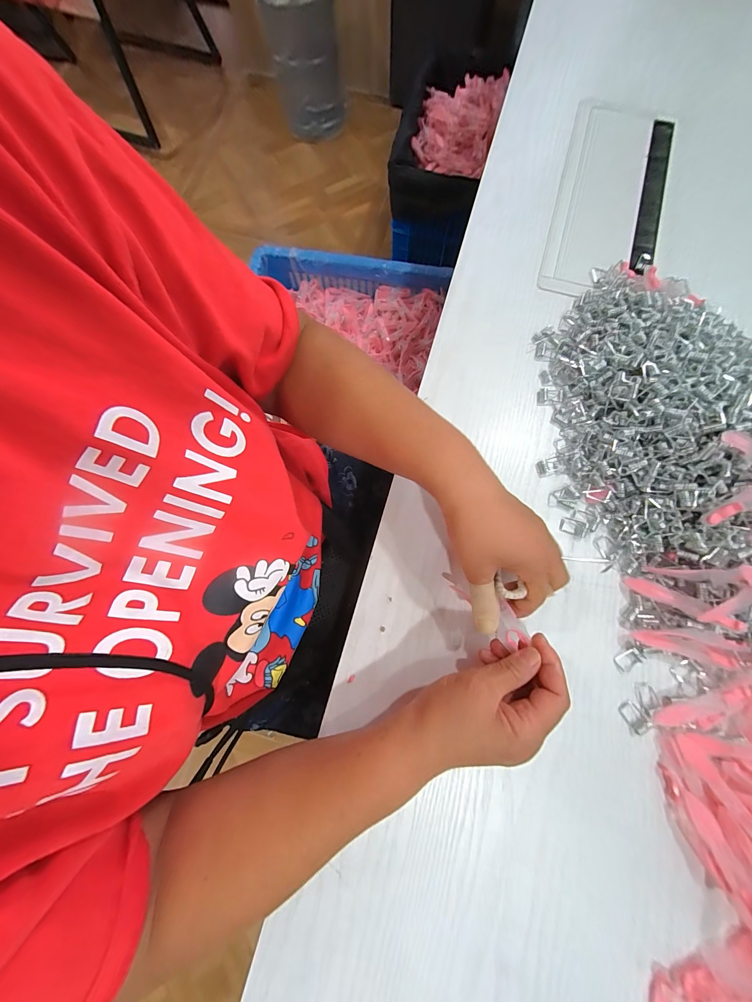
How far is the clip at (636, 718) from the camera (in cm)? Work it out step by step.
Endpoints: (634, 701), (634, 735)
True size ≈ 2.8 cm
Size in pixels = 735 - 701 = 34 px
Focal length ≈ 330 px
Depth = focal length · true size / size in pixels = 330 · 2.8 / 34 = 27.2 cm
